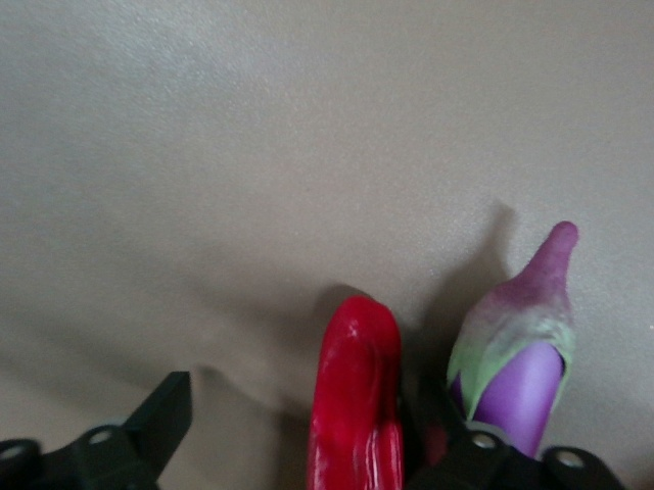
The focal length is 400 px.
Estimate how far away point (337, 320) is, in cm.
13.7
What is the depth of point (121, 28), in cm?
13.1
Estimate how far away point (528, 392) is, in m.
0.119
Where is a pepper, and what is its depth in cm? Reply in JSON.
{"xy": [355, 436], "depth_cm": 13.3}
